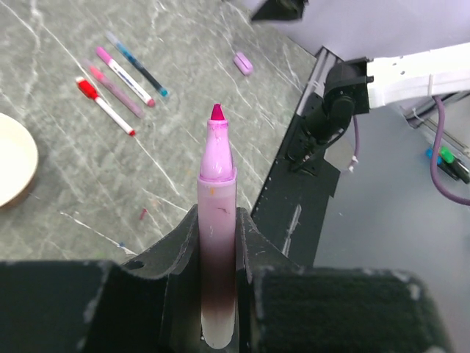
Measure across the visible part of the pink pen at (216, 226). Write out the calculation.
Actual size ≈ 1.3 cm
Edges: (199, 226), (234, 227)
Apparent size = √((234 - 199)² + (227 - 226)²) = 35 px
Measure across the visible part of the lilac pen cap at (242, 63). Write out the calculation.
Actual size ≈ 4.8 cm
Edges: (235, 54), (250, 73)
Apparent size = √((250 - 235)² + (73 - 54)²) = 24 px
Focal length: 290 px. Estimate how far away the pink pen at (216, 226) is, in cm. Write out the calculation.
Distance from the camera = focal length · actual size / apparent size = 290 · 1.3 / 35 = 10.8 cm
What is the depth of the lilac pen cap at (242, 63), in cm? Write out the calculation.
Distance from the camera = focal length · actual size / apparent size = 290 · 4.8 / 24 = 58.0 cm
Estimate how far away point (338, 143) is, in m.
0.577
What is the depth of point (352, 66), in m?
0.453
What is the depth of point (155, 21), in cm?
52.3
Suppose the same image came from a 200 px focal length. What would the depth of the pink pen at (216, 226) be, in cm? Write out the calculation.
Distance from the camera = focal length · actual size / apparent size = 200 · 1.3 / 35 = 7.4 cm
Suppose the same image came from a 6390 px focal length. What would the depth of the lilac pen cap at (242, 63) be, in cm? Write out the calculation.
Distance from the camera = focal length · actual size / apparent size = 6390 · 4.8 / 24 = 1278.0 cm
